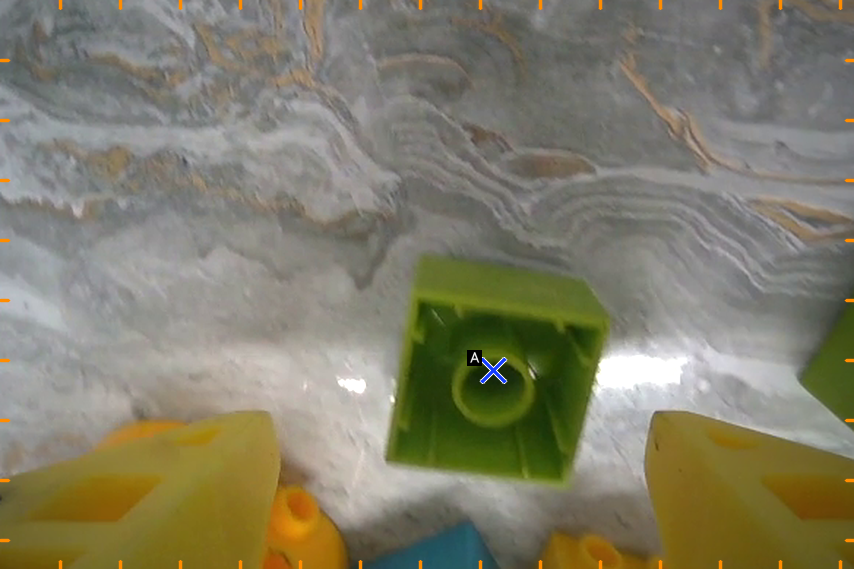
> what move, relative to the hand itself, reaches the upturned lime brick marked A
right: 0.2 inches; up: 0.2 inches; forward: 0.4 inches
